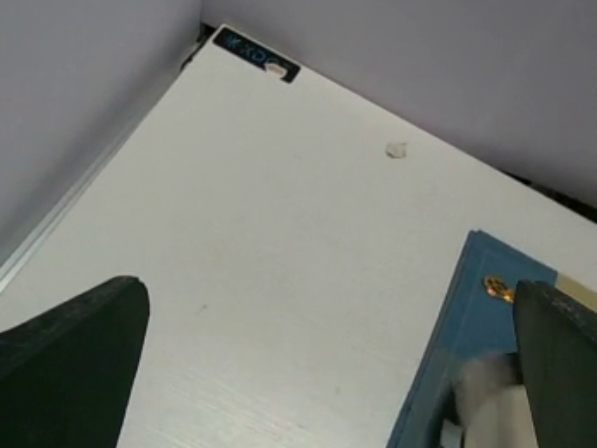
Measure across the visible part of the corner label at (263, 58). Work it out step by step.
Actual size: about 11.4 cm
Endpoints: (215, 33), (296, 75)
Size in the image = sqrt((296 - 215)^2 + (75 - 33)^2) = 91 px
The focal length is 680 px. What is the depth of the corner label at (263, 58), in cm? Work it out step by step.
Depth = focal length * actual size / size in the image = 680 * 11.4 / 91 = 85.2 cm
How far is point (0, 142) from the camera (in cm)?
56.9
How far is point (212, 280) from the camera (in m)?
0.68
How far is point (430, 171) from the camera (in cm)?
82.8
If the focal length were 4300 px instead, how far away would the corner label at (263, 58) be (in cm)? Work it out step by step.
Depth = focal length * actual size / size in the image = 4300 * 11.4 / 91 = 538.7 cm
